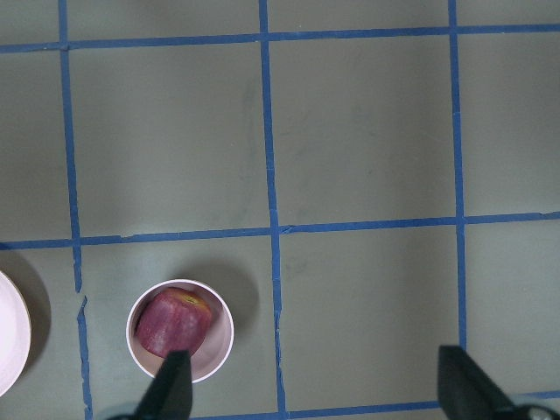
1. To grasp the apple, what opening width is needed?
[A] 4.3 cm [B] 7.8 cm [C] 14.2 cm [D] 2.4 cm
[B]
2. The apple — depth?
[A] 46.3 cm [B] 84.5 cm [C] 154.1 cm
[A]
